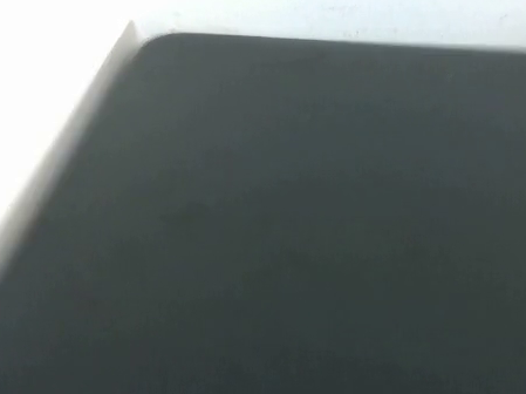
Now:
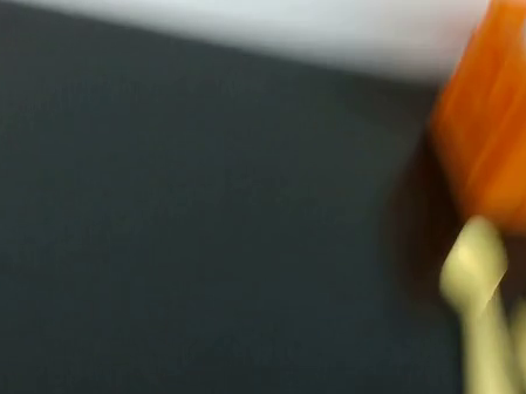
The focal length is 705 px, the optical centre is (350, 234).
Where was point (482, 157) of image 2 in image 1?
out of view
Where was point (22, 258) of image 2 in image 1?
[317, 261]
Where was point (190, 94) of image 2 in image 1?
[462, 124]
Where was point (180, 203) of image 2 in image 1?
[464, 216]
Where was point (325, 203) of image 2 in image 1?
out of view
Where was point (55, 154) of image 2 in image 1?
[341, 175]
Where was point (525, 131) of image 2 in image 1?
out of view
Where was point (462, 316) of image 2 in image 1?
out of view
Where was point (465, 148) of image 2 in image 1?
out of view
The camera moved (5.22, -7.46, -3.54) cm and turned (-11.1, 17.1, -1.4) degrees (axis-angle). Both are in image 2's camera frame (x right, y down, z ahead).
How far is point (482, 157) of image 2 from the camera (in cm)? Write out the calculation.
Same point in image 1: out of view, so can't triangulate
Depth ≈ 51.7 cm
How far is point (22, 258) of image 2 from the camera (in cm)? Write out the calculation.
Same point in image 1: (317, 261)
Lens distortion: small
Corrected for the turn = (317, 261) rotated by (11.1, -17.1, 1.4) degrees = (95, 116)
Shift in y = 116 - 258 = -142 px
Pixels from centre = 116 - 234 = -118 px
Depth = (focal length × move down - pixels from centre × move ahead) / shift = (705 × (-7.46) - (-118) × (-3.54)) / (-142) = (-5259.3 - 417.72) / (-142) = -5677.02 / (-142) = 40.0 cm
